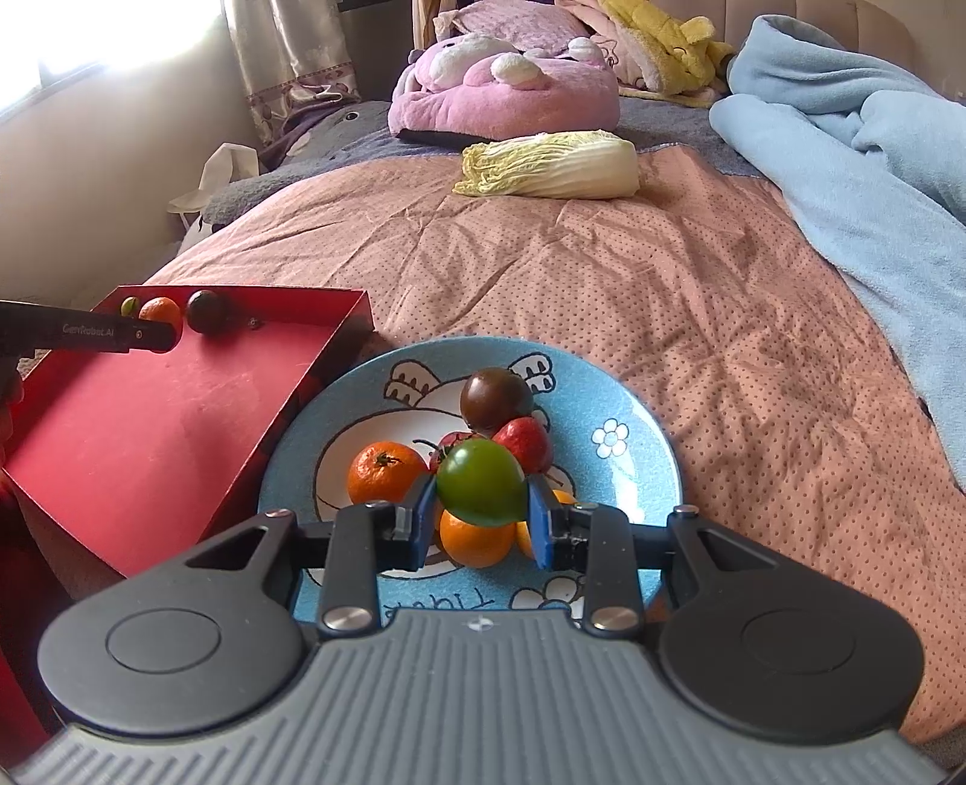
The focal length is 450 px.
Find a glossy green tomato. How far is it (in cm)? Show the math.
Position in the image: (481, 483)
Edge pixels: (436, 482), (524, 482)
Apparent size = 524 - 436 = 88 px
True size ≈ 2.7 cm
Distance from the camera = focal length × true size / apparent size = 450 × 2.7 / 88 = 13.8 cm
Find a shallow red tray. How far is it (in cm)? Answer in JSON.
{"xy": [142, 451], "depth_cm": 25.0}
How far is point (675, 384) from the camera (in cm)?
26.1
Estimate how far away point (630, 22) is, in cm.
84.7
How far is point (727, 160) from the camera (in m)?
0.582
